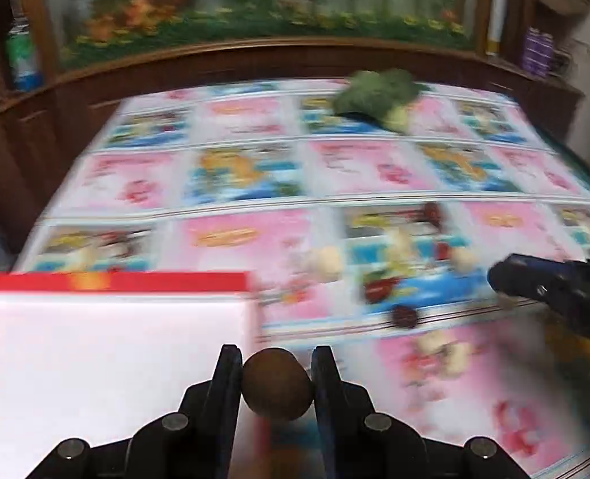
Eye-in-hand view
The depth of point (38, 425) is 0.16 m.
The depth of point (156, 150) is 0.44 m.
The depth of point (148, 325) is 0.23 m.
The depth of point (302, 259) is 0.29 m.
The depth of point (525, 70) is 1.22 m.
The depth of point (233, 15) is 1.14 m.
